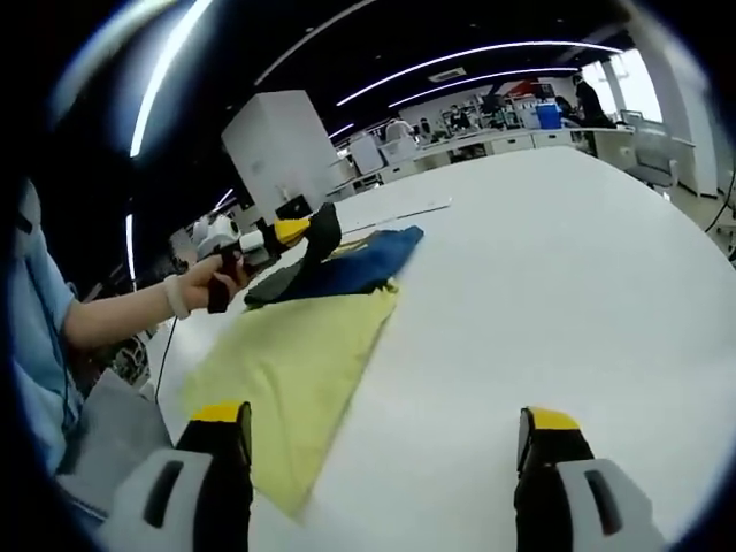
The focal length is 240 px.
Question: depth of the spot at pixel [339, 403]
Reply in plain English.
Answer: The distance from the camera to the spot at pixel [339, 403] is 16.9cm.

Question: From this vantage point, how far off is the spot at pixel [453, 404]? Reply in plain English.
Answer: The distance from the camera to the spot at pixel [453, 404] is 13.6cm.

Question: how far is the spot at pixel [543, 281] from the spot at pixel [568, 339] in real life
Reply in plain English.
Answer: The 3D distance between the spot at pixel [568, 339] and the spot at pixel [543, 281] comes to 6.9cm.

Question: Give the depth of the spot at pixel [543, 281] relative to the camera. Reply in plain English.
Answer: The estimated depth of the spot at pixel [543, 281] from the camera is 17.9cm.

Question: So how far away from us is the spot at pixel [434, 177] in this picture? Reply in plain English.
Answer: The spot at pixel [434, 177] appears at a camera distance of 71.5cm.

